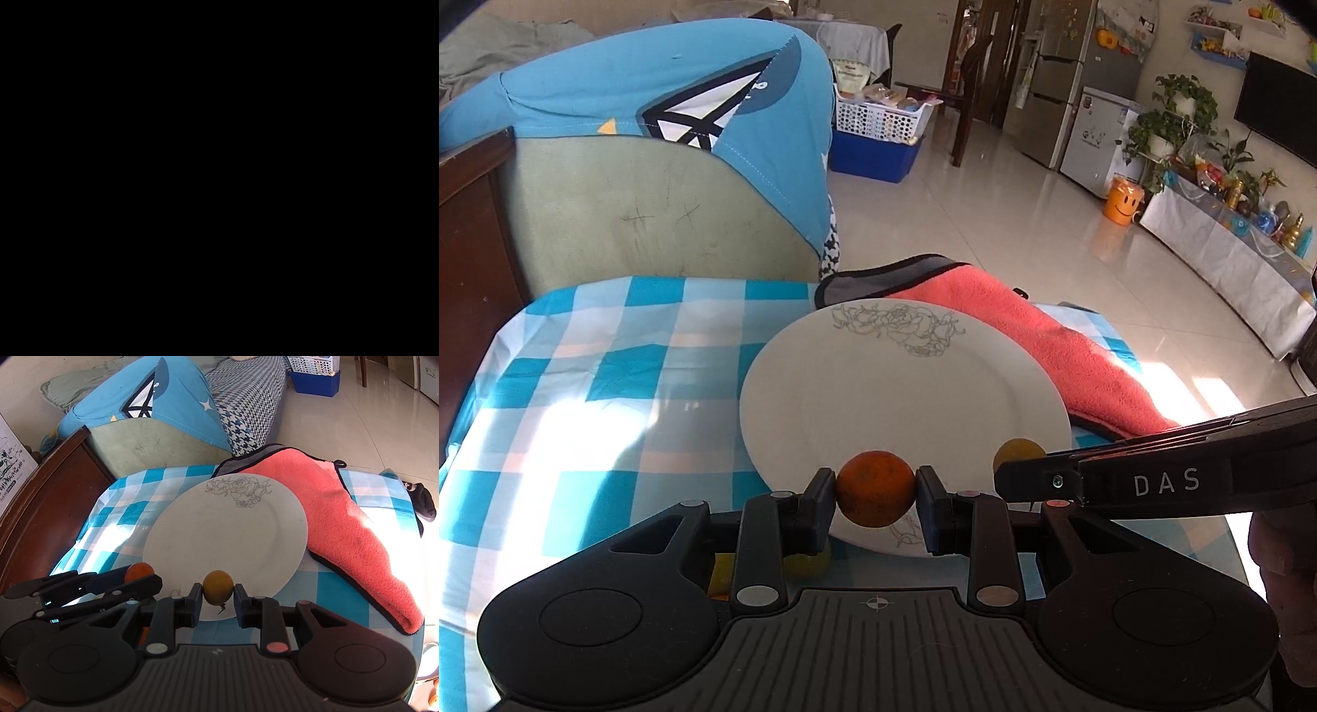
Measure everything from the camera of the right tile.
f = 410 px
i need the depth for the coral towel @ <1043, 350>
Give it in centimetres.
It's about 28.9 centimetres away.
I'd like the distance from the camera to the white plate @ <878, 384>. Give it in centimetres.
It's 26.7 centimetres away.
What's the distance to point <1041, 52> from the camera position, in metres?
Roughly 2.321 metres from the viewpoint.
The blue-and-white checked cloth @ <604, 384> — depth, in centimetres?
That's 24.0 centimetres.
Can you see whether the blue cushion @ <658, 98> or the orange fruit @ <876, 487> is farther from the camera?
The blue cushion.
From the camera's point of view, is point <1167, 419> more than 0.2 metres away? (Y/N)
Y
